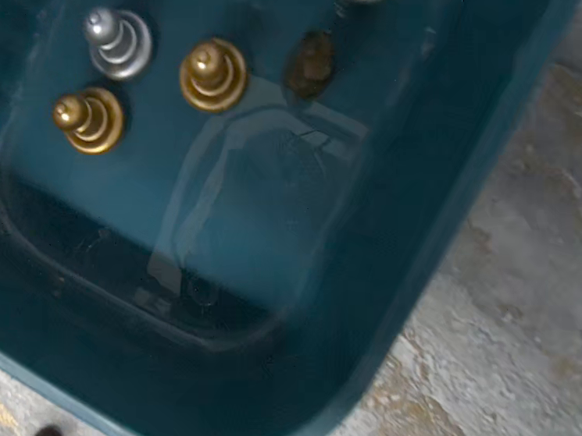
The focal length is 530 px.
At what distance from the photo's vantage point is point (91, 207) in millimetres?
201

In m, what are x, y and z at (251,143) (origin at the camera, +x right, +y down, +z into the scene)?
(-0.016, -0.027, 0.206)

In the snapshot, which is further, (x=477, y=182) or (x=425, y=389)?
(x=425, y=389)

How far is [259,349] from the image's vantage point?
0.205 meters

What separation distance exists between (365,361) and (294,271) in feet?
0.217

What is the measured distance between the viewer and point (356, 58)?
20.7 centimetres

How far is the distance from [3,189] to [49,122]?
3.3 centimetres

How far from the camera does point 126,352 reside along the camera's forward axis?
0.184 meters

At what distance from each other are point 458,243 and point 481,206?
14mm

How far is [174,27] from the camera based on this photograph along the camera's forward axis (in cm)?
20.0

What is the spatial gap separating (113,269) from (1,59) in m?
0.090

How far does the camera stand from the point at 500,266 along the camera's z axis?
0.219m

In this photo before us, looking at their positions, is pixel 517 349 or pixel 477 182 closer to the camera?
pixel 477 182

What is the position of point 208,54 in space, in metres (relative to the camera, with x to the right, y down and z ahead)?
(-0.027, -0.050, 0.170)

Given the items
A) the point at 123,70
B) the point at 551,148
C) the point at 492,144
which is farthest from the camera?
the point at 551,148

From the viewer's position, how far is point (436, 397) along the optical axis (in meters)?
0.220

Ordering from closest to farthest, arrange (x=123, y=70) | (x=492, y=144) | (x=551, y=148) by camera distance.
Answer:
1. (x=492, y=144)
2. (x=123, y=70)
3. (x=551, y=148)

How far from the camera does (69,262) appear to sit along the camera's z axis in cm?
20.0

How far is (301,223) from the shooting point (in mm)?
209

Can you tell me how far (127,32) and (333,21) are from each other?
75 millimetres

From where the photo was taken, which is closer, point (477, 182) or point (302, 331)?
point (477, 182)

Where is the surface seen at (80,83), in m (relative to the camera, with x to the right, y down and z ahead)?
(-0.084, -0.051, 0.197)

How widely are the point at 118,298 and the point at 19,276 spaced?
41 millimetres
